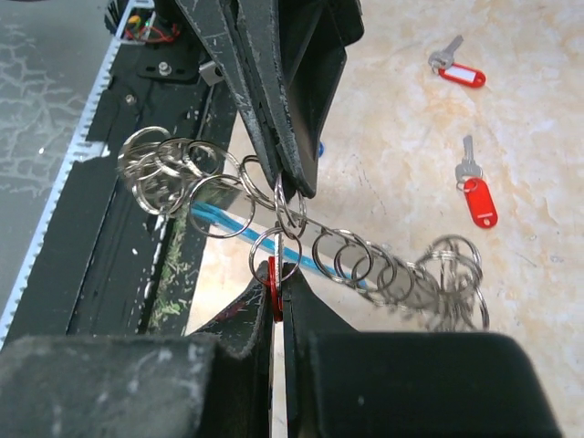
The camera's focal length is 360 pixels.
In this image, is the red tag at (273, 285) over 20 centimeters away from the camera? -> No.
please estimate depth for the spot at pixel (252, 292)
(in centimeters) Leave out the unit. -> 10.8
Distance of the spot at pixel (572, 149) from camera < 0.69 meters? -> Yes.
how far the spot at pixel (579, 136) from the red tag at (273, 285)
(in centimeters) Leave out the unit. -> 37.7
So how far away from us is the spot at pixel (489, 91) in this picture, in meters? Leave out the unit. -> 0.364
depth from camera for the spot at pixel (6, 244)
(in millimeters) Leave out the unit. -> 339
